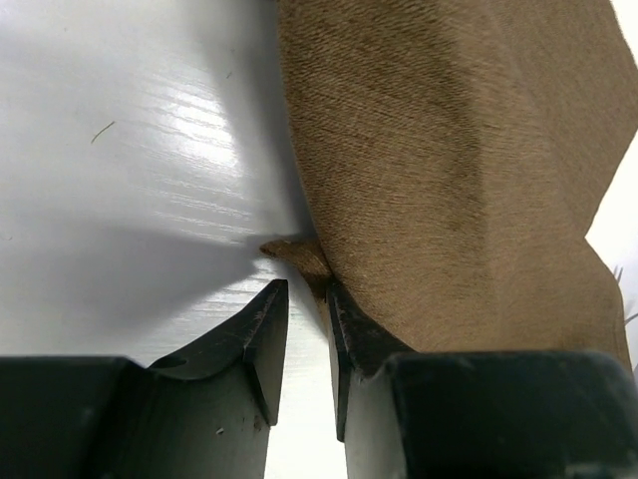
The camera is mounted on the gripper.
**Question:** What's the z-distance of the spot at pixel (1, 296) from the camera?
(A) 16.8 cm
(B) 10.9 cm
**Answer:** (B) 10.9 cm

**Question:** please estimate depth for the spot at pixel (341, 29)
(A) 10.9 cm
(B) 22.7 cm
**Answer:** (A) 10.9 cm

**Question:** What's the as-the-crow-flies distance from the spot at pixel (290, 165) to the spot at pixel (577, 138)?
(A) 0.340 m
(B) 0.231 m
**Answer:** (B) 0.231 m

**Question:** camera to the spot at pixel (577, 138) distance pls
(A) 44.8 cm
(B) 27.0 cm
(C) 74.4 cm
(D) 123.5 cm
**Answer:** (B) 27.0 cm

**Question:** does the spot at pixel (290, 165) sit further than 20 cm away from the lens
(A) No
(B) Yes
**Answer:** (A) No

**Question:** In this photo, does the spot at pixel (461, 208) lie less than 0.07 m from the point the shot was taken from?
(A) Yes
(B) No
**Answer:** (B) No

